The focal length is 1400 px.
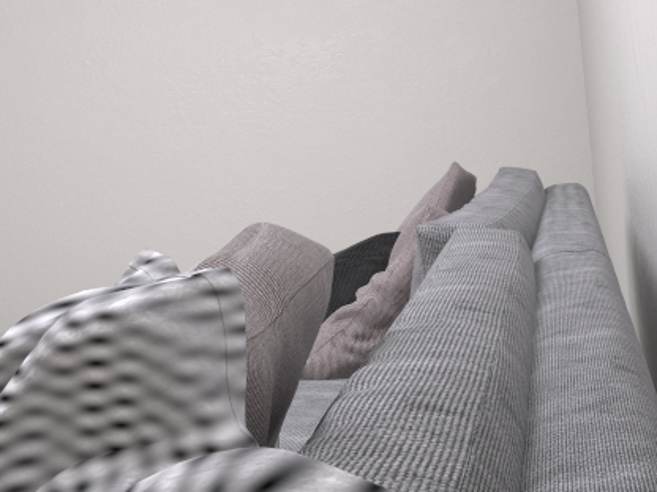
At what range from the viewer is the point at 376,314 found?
8.24ft

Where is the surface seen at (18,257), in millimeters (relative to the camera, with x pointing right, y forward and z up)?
(-1545, 7035, -54)

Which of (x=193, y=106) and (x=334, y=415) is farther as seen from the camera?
(x=193, y=106)

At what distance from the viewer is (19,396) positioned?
714 millimetres

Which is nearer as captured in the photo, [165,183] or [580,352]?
[580,352]

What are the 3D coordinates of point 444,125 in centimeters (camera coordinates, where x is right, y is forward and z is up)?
(55, 662, 57)

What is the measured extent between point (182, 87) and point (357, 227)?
1.10m

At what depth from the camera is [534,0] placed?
256 inches

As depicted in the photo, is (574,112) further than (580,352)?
Yes

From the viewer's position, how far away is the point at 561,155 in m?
6.55

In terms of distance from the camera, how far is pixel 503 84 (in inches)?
258

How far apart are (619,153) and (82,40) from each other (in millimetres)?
4109

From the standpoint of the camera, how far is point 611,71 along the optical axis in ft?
10.9

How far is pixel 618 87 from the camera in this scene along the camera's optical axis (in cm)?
307

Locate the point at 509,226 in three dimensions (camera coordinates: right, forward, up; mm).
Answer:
(268, 2075, 30)

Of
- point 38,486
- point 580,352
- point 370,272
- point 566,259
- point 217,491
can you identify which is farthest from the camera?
point 370,272

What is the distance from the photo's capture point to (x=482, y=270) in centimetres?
143

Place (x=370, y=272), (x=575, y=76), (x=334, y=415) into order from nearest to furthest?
(x=334, y=415) < (x=370, y=272) < (x=575, y=76)

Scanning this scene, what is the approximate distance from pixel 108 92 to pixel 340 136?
118 centimetres

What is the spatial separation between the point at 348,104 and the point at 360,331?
13.9 feet

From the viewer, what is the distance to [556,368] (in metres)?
1.08

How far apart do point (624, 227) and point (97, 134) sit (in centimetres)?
396

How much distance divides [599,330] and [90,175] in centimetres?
589
